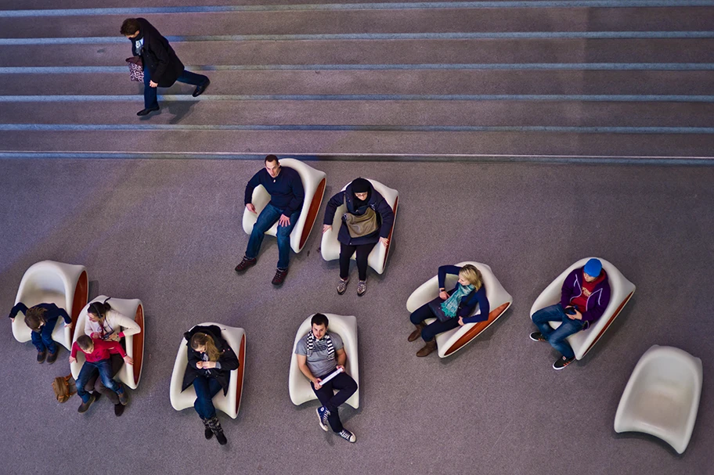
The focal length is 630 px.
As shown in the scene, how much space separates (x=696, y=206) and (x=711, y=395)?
69.8 inches

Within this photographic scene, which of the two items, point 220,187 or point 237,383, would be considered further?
point 220,187

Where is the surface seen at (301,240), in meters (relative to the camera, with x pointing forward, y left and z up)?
(5.70, 0.51, -0.03)

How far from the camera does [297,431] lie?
515 centimetres

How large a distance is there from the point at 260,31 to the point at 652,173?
4365mm

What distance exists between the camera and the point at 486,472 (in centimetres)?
487

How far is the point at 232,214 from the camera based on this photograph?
617 centimetres

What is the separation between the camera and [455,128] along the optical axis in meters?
6.36

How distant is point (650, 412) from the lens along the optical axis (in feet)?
15.9

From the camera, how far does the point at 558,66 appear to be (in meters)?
6.46

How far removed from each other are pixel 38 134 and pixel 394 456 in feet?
17.0

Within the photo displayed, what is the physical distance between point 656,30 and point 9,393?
23.3 feet

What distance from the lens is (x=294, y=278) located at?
5789 mm

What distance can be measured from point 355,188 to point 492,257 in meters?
1.47

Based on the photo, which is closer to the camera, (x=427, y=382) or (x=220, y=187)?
(x=427, y=382)

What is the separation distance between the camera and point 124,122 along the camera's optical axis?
6770 millimetres

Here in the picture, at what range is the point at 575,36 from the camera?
656 centimetres

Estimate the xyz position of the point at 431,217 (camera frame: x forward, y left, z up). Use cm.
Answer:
(597, -71, 19)

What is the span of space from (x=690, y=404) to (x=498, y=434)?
1443mm

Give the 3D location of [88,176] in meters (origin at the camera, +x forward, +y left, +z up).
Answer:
(6.57, 2.82, 0.64)
